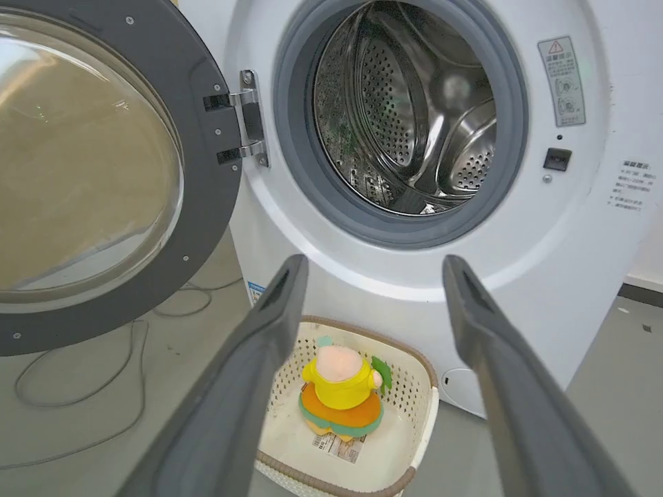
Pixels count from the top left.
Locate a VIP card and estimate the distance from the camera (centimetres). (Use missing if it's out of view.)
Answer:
missing
So how far away from us is the door at (58,173) in this picture? In centimetres, please. (Use missing if it's out of view.)
Answer:
37.0 cm
